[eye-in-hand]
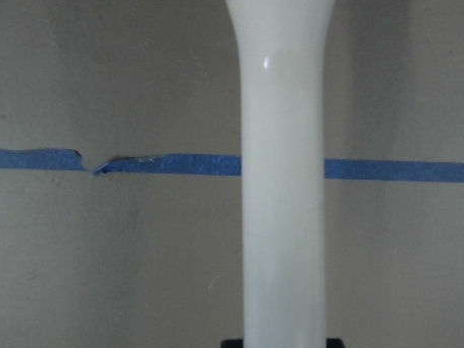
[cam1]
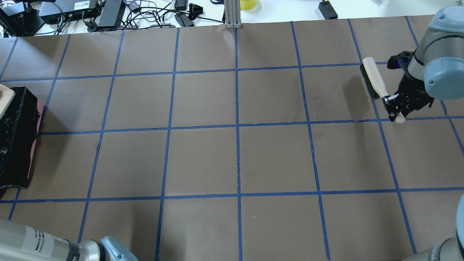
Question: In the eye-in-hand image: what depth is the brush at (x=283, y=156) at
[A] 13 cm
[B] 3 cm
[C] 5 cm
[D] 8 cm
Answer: A

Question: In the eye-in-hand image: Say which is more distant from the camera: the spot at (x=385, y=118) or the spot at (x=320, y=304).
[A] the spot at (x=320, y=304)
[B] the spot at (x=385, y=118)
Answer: B

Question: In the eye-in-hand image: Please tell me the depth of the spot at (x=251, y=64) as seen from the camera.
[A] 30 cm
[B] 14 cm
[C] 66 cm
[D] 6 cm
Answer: B

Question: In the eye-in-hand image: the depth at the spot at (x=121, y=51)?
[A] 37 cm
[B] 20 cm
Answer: B

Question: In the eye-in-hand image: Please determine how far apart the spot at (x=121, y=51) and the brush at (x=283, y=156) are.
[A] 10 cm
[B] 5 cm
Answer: A

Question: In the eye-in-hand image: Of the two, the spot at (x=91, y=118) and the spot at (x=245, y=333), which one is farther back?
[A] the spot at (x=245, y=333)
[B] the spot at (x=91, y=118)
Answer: B

